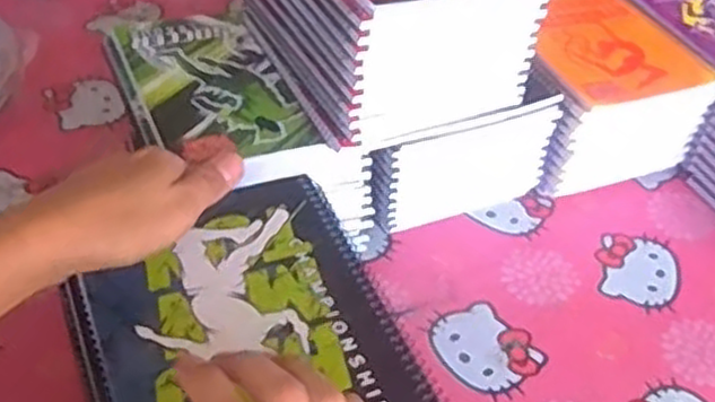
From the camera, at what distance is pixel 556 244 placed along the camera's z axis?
729mm

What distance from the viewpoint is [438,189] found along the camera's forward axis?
711 mm

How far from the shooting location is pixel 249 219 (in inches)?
19.37

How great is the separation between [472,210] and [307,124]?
19.3 cm

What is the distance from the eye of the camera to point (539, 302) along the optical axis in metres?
0.678

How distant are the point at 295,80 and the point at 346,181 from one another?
93 mm

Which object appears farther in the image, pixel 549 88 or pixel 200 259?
pixel 549 88

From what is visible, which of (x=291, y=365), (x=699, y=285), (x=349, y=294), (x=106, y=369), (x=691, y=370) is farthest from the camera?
(x=699, y=285)

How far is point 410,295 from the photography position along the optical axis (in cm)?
66.7

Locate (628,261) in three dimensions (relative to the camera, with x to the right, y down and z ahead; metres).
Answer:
(0.237, 0.053, 0.722)

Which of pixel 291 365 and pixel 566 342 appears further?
pixel 566 342

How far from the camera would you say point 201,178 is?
0.461 m

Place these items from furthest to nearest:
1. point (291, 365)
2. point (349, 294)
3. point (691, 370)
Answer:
point (691, 370), point (349, 294), point (291, 365)

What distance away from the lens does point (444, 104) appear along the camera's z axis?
0.637 meters

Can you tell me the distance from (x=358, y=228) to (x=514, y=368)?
0.167 m

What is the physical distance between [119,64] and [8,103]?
181 mm

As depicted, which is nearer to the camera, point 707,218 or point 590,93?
point 590,93

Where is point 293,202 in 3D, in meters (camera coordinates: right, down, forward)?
(-0.039, 0.001, 0.508)

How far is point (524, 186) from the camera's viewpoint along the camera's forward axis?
2.483 ft

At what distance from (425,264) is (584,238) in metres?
0.151

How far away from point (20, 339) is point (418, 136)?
332 millimetres

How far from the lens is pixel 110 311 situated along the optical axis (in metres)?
0.435

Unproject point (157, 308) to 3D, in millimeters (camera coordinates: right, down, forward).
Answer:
(-105, 57, 438)
